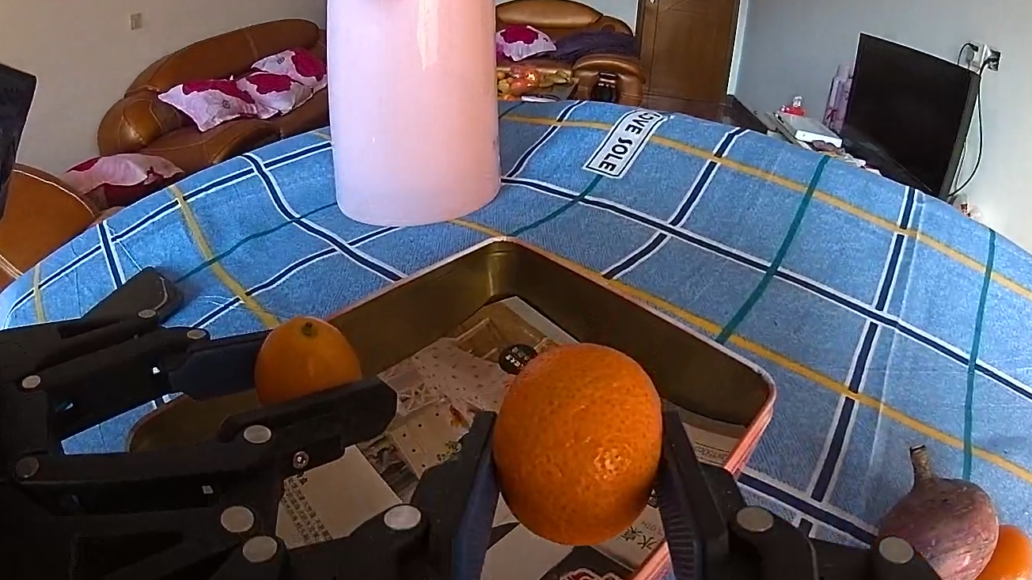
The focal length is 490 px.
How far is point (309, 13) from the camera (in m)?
2.92
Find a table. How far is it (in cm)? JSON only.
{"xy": [844, 262], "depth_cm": 29.2}
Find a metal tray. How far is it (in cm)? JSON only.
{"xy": [725, 369], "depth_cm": 17.7}
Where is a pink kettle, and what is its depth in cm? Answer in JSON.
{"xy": [413, 72], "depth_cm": 27.8}
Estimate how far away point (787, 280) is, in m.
0.29
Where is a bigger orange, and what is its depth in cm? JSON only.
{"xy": [578, 455], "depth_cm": 9.1}
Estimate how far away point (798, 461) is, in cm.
18.6
